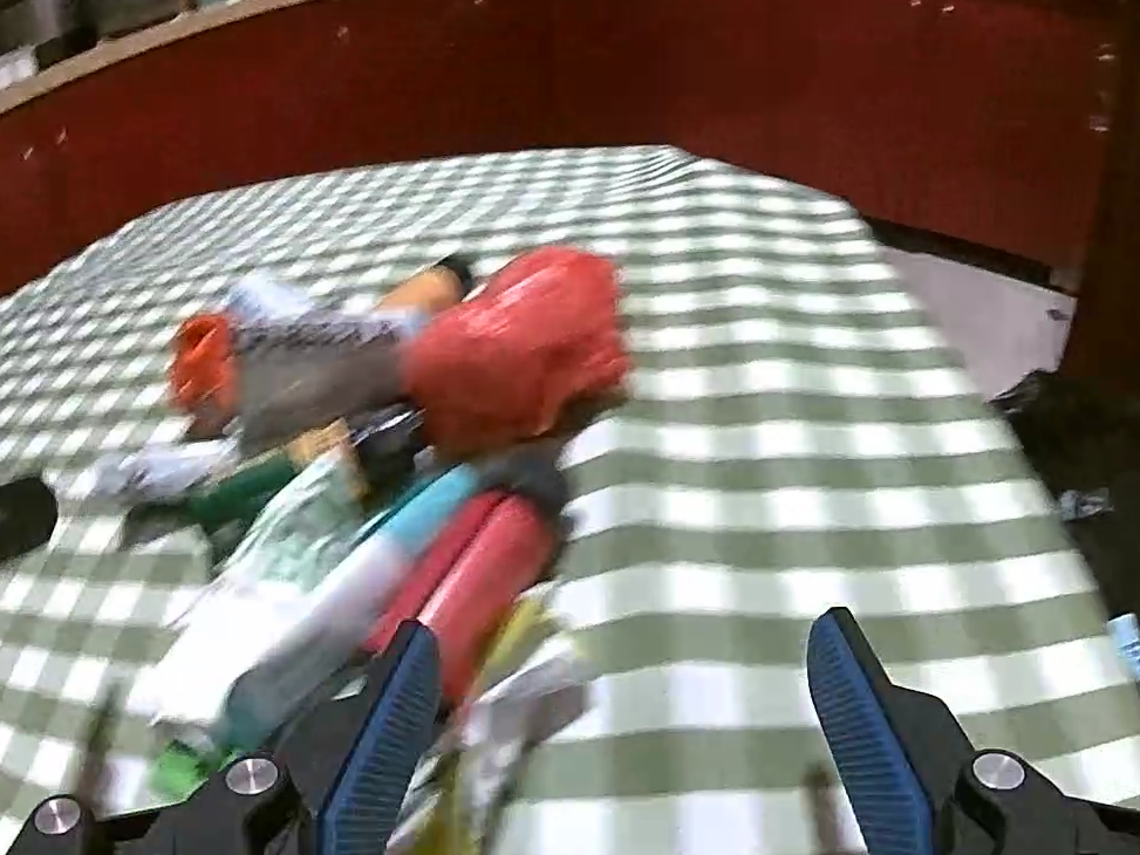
What would you say the width of the red plastic bag at (530, 344) is?
A) 1.7 centimeters B) 2.7 centimeters C) 7.0 centimeters D) 4.4 centimeters
Answer: D
Can you tell how far the red plastic bag at (530, 344) is from the camera?
A) 19.8 centimeters B) 33.8 centimeters
Answer: A
